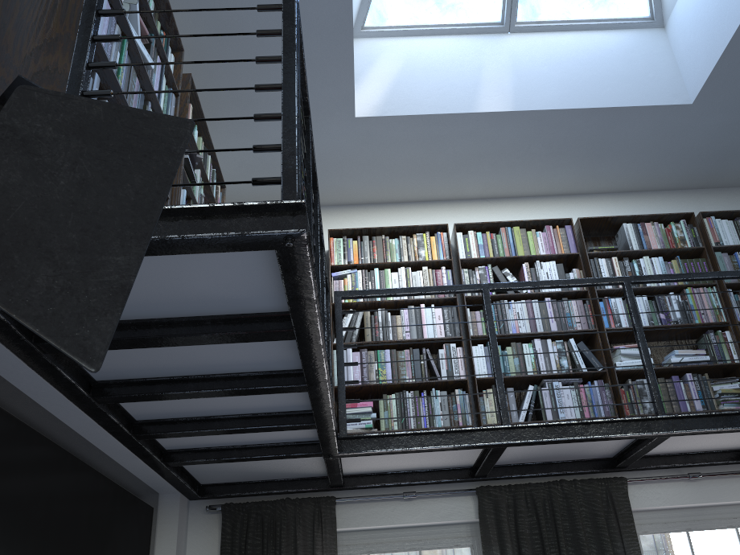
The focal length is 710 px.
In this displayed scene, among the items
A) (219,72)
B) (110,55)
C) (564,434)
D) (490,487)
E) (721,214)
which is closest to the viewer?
(110,55)

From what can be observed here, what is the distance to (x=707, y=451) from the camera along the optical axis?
4.55 metres

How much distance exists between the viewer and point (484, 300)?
407 centimetres

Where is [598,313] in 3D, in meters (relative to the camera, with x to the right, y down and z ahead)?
(1.54, 0.24, 4.80)

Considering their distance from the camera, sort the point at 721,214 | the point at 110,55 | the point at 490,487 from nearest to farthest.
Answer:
the point at 110,55, the point at 490,487, the point at 721,214

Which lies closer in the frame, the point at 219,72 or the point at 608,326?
the point at 219,72

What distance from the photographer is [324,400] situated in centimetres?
286

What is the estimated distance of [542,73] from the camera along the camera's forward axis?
4.71 metres

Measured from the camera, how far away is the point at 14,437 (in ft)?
8.15

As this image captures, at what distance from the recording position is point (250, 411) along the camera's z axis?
10.4ft

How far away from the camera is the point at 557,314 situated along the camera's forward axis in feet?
15.7

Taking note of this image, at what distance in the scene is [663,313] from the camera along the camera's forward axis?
4773 millimetres

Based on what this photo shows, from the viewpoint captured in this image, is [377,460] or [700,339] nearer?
[377,460]

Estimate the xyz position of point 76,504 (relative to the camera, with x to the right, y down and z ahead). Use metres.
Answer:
(-1.20, 0.93, 3.01)

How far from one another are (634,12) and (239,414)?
3852 mm

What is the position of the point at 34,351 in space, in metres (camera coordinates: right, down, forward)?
(-1.03, 0.23, 2.23)

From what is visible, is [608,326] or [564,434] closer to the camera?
[564,434]

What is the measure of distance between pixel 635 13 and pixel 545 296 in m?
2.10

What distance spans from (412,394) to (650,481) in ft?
5.25

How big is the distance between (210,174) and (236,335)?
2.07 meters

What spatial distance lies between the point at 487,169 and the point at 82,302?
489 cm

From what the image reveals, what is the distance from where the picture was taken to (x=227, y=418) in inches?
127

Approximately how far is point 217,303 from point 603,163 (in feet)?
12.5
